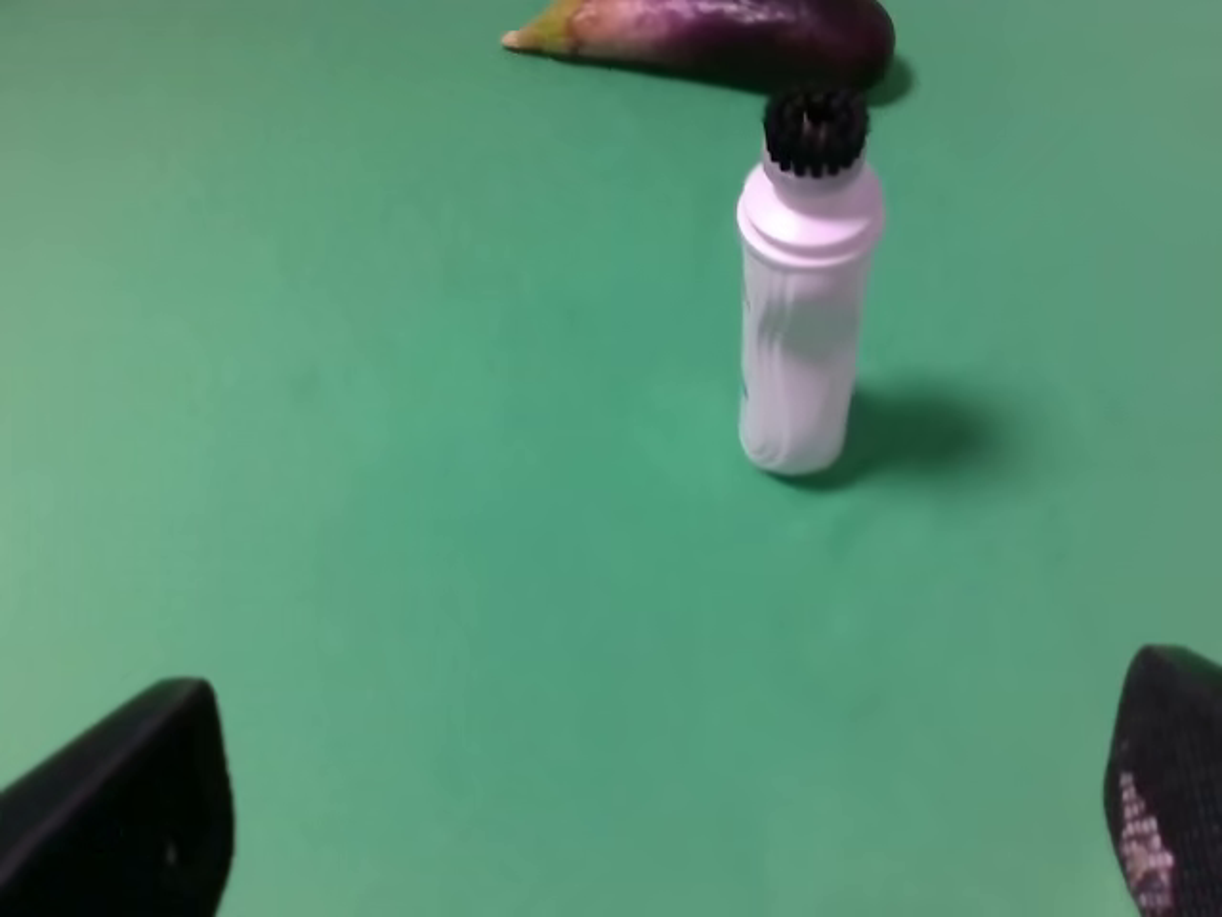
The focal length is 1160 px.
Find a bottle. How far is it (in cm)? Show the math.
Location: (812, 195)
Edge pixels: (743, 282), (865, 282)
Size in the image = 865 − 743 = 122 px
Actual size ≈ 3.4 cm
Depth = focal length × actual size / size in the image = 1160 × 3.4 / 122 = 32.3 cm
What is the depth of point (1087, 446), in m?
0.404
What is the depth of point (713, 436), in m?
0.417
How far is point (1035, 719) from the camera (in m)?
0.348
